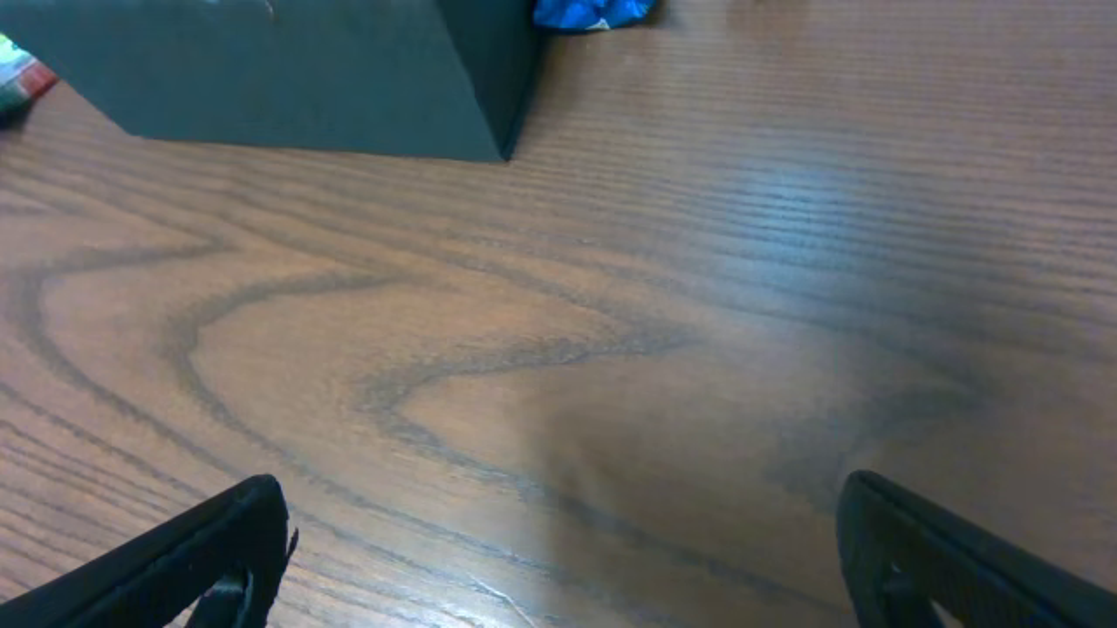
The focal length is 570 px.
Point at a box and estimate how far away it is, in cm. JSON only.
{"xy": [393, 77], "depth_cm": 19.6}
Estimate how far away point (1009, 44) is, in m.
0.212
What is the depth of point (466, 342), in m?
0.201
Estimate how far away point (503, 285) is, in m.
0.208
